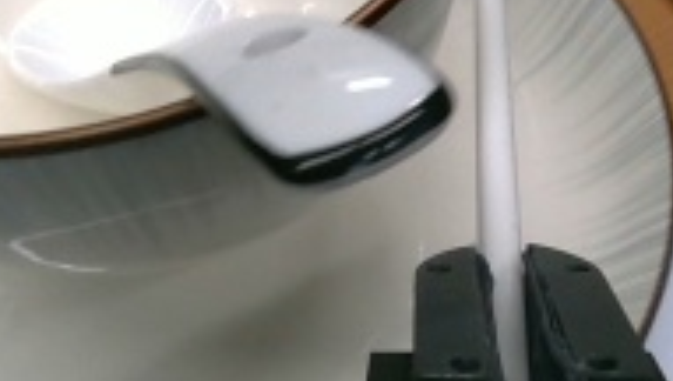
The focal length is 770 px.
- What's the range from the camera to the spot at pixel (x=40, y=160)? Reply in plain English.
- 3.4 in or so.
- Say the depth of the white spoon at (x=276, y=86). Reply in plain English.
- 2.7 in from the camera.
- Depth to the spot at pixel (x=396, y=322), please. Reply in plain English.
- Depth: 5.6 in.
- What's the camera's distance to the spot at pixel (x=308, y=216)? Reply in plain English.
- Roughly 6.2 in.
